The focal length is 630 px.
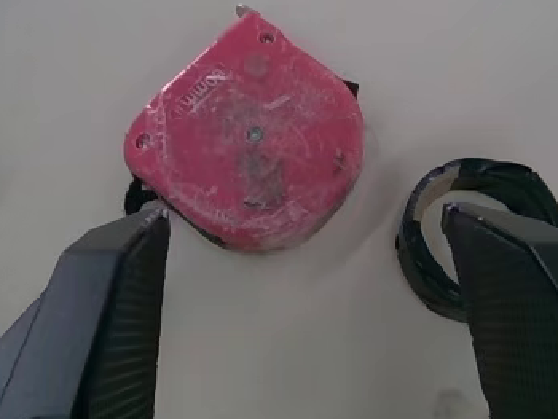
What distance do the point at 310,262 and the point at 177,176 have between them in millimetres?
42

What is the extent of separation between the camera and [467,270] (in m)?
0.101

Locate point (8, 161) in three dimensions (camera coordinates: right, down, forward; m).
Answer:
(-0.079, -0.014, 0.179)

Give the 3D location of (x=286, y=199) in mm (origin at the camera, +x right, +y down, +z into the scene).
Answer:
(2, -3, 160)

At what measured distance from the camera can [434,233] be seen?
0.169 meters

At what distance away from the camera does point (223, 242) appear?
16.3 cm

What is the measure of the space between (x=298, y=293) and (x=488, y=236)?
0.082m

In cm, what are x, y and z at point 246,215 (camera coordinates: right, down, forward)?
(-0.8, 0.1, 15.9)

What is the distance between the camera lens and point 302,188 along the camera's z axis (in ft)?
0.529

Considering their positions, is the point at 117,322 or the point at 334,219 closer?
the point at 117,322

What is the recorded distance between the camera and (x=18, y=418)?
0.059 m

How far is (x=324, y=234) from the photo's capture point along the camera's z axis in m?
0.171

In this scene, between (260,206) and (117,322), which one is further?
(260,206)

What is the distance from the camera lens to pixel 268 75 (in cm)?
17.5

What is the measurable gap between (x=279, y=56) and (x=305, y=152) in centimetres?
3.1

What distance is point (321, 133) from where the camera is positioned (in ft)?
0.547

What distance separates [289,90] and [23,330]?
120mm

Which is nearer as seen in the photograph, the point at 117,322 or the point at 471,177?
the point at 117,322

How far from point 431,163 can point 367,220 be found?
0.082 ft

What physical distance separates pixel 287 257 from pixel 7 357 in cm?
11.0

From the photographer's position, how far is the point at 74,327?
6.6 centimetres
